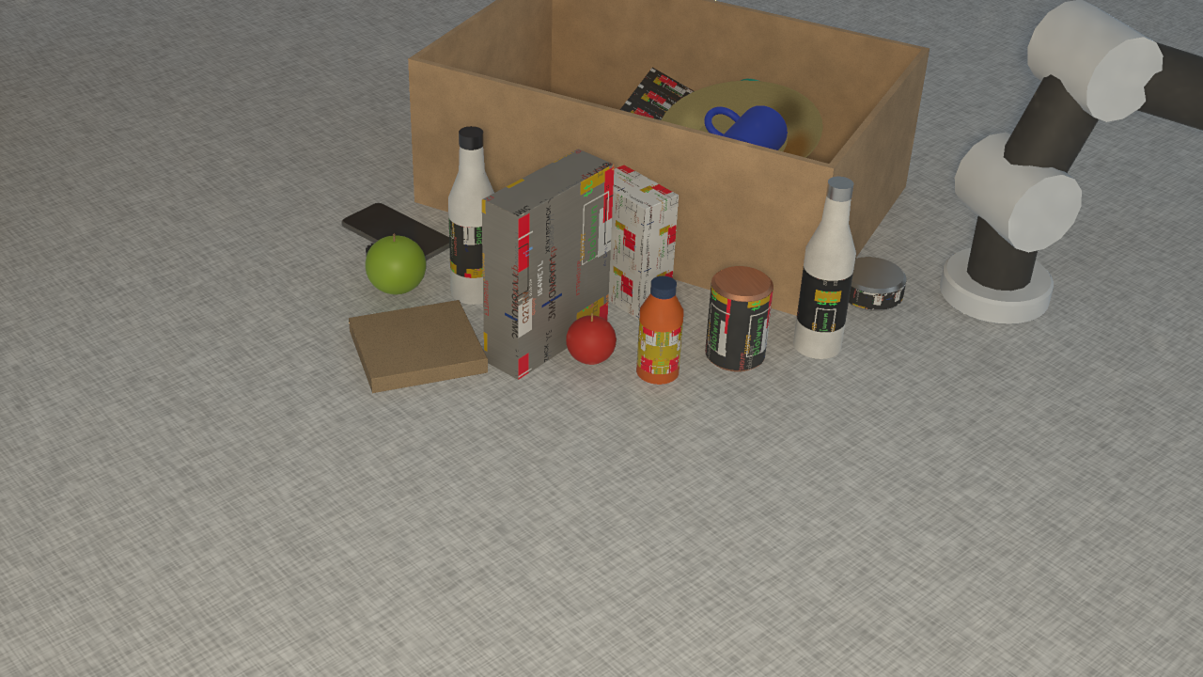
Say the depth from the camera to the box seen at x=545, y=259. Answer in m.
It's 1.71 m away.
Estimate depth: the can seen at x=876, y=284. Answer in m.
It's roughly 1.91 m from the lens.
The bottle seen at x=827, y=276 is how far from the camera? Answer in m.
1.76 m or so.
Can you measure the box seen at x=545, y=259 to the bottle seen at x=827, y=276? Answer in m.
It comes to 0.34 m.
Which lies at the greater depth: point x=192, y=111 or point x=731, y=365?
Point x=192, y=111.
